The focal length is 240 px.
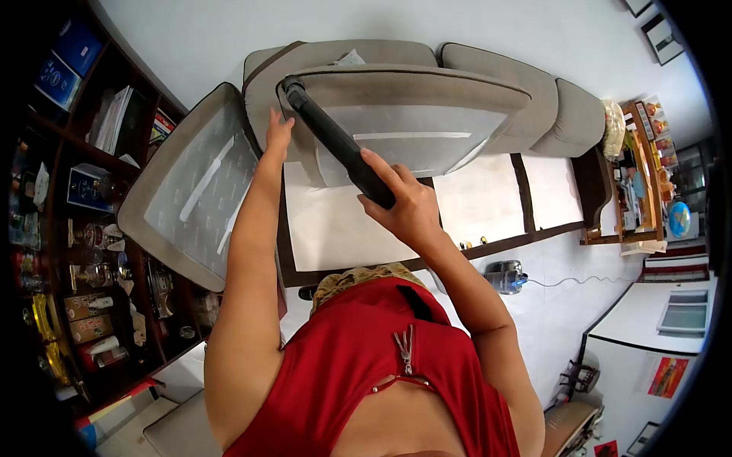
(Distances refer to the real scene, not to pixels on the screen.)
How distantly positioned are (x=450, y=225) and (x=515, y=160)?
750mm

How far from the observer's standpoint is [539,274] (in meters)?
1.567

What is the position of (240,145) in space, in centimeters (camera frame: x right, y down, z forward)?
(-62.2, -34.7, 100.1)

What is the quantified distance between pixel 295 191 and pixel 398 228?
96.8 cm

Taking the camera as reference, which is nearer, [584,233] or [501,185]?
[501,185]

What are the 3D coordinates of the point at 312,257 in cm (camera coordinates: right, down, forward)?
(-26.7, 20.4, 112.9)

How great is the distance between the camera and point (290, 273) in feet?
3.654

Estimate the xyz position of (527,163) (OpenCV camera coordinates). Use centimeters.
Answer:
(116.9, -38.2, 138.2)

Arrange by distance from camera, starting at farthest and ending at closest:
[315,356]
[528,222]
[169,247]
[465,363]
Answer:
[528,222]
[169,247]
[465,363]
[315,356]

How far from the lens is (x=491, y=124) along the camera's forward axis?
68.2 cm

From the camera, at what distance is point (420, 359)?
24.9 centimetres

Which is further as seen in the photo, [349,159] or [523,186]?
[523,186]

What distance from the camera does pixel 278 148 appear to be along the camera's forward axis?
45.8cm

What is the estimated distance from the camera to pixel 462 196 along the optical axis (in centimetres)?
133.4

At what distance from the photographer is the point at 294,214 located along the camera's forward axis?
1165mm

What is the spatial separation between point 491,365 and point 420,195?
11.02 inches

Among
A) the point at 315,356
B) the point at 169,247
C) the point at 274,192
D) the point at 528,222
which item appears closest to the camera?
the point at 315,356

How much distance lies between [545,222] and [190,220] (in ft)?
6.878

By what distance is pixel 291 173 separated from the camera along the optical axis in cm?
122.3

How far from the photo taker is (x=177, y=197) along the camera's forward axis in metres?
0.679

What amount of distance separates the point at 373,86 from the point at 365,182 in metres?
0.336

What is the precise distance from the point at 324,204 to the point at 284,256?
335 millimetres
